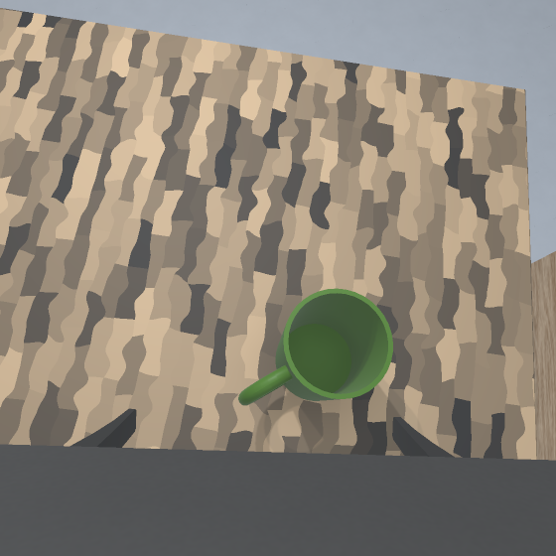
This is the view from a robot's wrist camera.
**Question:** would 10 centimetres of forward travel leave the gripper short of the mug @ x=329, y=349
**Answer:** Yes

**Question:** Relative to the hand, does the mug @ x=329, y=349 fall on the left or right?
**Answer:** To center on the mug @ x=329, y=349, the arm must translate right.

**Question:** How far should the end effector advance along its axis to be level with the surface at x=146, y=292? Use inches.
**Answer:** Counting only the direction the gripper points, the surface at x=146, y=292 is ahead of the jaw tips by 8.9 inches.

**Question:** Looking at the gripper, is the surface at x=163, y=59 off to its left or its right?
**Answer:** To line up with the surface at x=163, y=59, the gripper must shift left.

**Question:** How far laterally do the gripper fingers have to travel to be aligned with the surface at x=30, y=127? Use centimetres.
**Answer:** Seen from the wrist camera, the surface at x=30, y=127 is offset from the fingertips by 23.1 centimetres left.

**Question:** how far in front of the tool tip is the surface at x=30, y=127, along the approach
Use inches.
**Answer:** The axial distance from the jaws to the surface at x=30, y=127 is 10.7 inches.

